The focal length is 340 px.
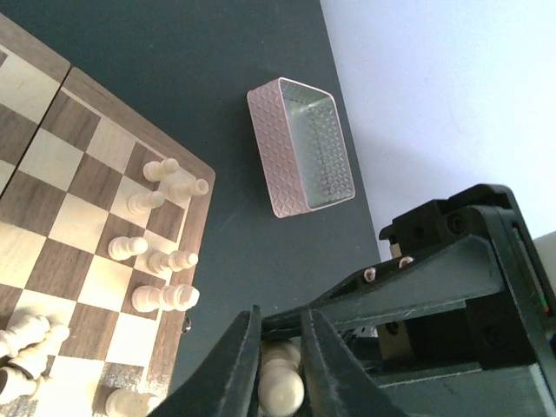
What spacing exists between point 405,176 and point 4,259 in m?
0.716

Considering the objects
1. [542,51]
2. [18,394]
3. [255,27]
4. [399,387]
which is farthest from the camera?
[542,51]

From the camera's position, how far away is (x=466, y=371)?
10.4cm

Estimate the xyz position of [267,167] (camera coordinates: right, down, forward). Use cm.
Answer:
(-1.6, -5.5, 43.5)

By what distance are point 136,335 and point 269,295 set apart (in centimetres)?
19.2

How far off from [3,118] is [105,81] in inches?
3.95

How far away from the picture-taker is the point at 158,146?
27.6 cm

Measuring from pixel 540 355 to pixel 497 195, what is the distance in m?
0.059

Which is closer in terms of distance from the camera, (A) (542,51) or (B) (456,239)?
(B) (456,239)

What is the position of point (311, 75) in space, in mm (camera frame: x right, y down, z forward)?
(59, -250, 626)

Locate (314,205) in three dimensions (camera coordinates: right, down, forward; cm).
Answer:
(5.7, -0.9, 54.8)

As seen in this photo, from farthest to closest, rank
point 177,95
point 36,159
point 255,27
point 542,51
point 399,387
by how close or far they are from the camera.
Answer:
point 542,51 → point 255,27 → point 177,95 → point 36,159 → point 399,387

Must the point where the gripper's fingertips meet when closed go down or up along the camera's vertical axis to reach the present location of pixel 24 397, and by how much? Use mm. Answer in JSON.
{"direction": "down", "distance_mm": 64}

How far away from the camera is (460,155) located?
68.7cm

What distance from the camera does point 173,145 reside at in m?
0.290

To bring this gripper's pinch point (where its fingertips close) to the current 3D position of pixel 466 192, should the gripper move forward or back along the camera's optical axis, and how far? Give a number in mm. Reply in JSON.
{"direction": "forward", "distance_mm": 45}

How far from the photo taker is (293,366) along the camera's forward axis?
0.273 ft

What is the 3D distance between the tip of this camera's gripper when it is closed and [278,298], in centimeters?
33.0

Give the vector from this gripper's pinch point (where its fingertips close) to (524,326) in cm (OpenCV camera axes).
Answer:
(7.5, 0.3, 0.9)

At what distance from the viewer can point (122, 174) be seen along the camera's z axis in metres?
0.245

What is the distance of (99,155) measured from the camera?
23.3 centimetres

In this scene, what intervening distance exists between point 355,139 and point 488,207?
69.6 centimetres

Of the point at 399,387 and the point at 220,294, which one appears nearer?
the point at 399,387

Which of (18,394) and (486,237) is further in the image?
(18,394)

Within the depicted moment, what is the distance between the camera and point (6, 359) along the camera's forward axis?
16.8 cm

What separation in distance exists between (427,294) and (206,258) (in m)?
0.256

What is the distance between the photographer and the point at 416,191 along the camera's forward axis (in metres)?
0.741
